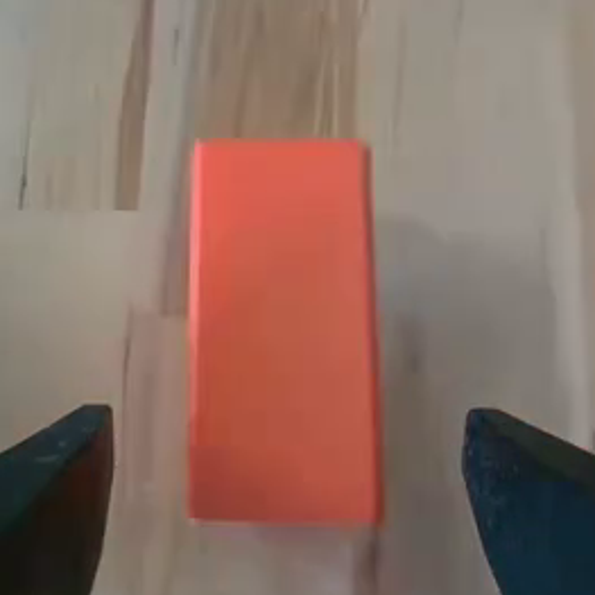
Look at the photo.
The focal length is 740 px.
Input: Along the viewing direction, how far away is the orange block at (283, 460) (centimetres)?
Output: 10.6 centimetres.
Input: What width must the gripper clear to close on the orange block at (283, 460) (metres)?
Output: 0.027 metres.
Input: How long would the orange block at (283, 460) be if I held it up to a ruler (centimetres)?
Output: 5.8 centimetres.
